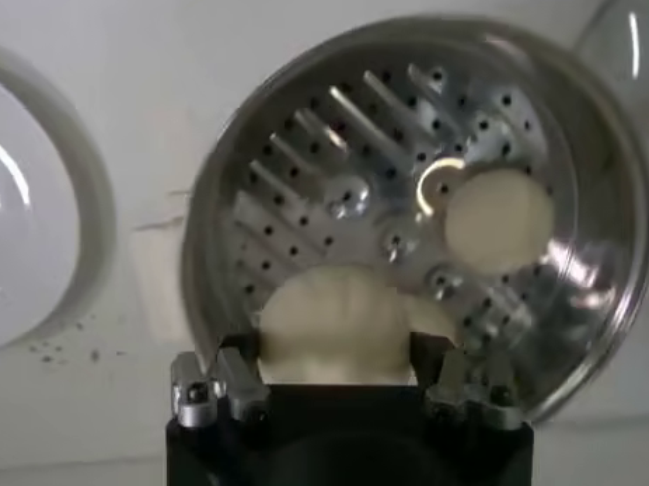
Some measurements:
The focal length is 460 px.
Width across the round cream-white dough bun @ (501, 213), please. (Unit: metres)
0.072

